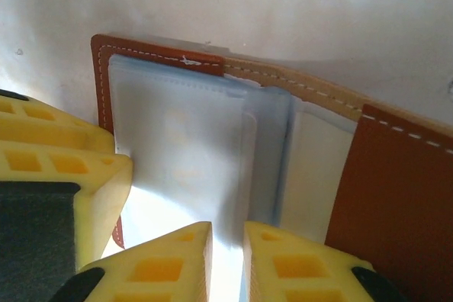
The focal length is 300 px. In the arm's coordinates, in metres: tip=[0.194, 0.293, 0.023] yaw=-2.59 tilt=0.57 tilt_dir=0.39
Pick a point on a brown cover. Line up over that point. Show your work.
Brown cover: pixel (402, 212)
Where the gripper would land: (238, 224)
Offset right in the picture ≈ 0.043 m
Offset up in the picture ≈ 0.026 m
Picture right, in the arm's axes = (cos(yaw), sin(yaw)) = (cos(-2.59), sin(-2.59)) = (-0.852, -0.524)
Picture up, in the arm's axes = (-sin(yaw), cos(yaw)) = (0.524, -0.852)
Move = offset right × picture right + offset up × picture up = 0.043 × (-0.852, -0.524) + 0.026 × (0.524, -0.852) = (-0.023, -0.045) m
Target = tip + move = (0.194, 0.293) + (-0.023, -0.045) = (0.171, 0.248) m
Distance to move = √((-0.023)² + (-0.045)²) = 0.051 m
Lined up already (within 0.02 m)? 0.051 ≥ 0.02, so no
